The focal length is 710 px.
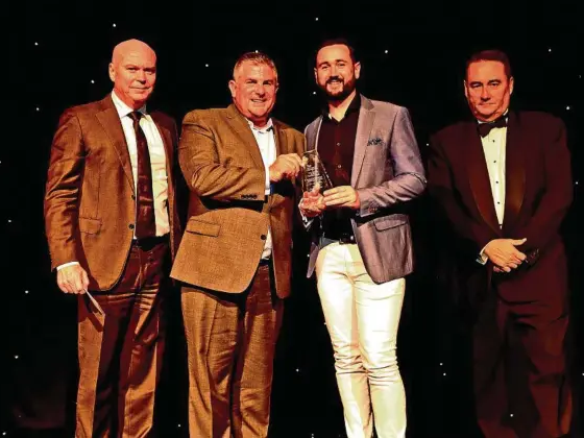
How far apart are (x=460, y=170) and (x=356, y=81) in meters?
0.62

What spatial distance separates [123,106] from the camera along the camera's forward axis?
10.2 feet

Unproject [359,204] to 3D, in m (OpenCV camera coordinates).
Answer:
(0.28, -0.06, 2.91)

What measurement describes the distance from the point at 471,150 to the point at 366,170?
49cm

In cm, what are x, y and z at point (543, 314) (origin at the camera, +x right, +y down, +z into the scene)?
(110, 42, 310)

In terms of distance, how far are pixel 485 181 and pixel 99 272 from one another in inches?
67.0

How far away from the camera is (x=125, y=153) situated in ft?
9.96

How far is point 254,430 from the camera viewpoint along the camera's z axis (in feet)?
10.1

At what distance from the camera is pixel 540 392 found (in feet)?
10.2

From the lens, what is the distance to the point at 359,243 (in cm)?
296

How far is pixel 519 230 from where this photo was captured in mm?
3061

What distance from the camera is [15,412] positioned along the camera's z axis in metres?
3.63

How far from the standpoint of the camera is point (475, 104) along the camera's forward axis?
314cm

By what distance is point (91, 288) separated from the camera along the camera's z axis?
3.02 meters

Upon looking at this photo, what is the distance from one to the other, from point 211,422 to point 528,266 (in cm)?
152

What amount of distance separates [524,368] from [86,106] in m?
2.25

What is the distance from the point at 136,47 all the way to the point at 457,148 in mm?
1482

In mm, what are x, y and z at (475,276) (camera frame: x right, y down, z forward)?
(814, 257, 3158)
